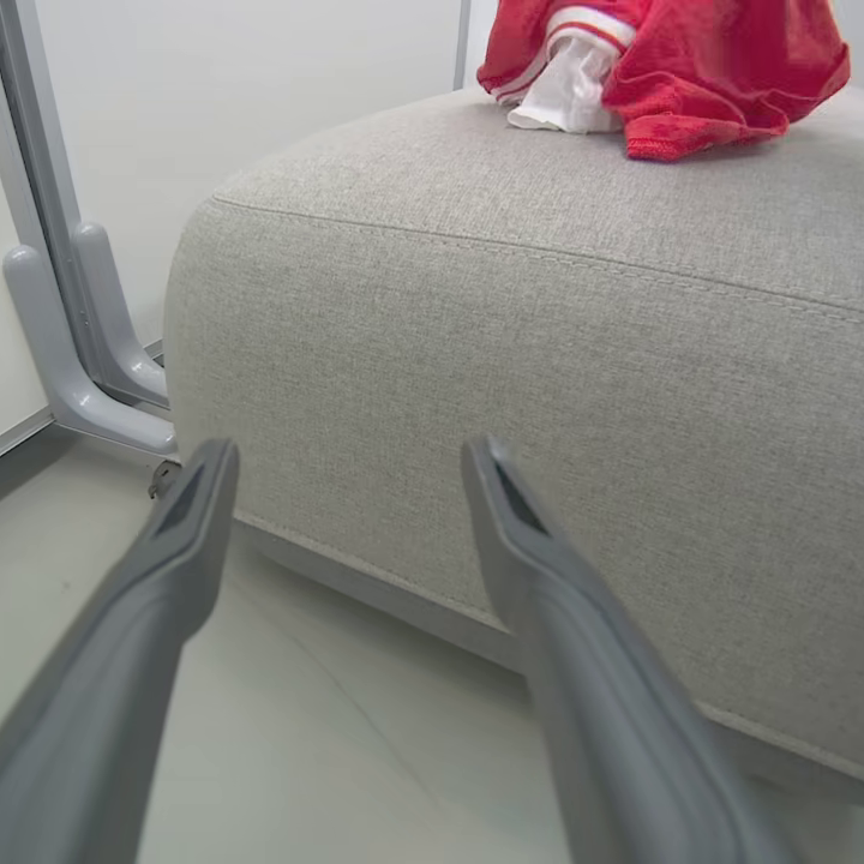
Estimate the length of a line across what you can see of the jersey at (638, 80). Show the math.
True size ≈ 20.1 cm
Endpoints: (479, 80), (847, 80)
Apparent size = 847 − 479 = 368 px
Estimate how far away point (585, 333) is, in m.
0.251
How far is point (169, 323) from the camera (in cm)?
38.4
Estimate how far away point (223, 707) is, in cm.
43.2
